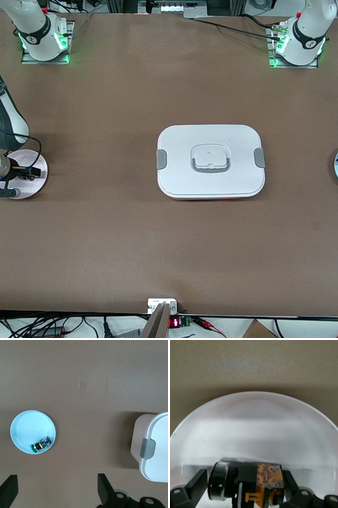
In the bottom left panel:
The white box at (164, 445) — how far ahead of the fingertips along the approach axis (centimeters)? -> 24.3 centimeters.
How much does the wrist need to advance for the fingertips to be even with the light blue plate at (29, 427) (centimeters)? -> 40.8 centimeters.
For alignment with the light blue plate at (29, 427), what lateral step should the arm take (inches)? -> 5.9 inches to the left.
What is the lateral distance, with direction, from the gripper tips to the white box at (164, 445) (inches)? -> 12.0 inches to the right.
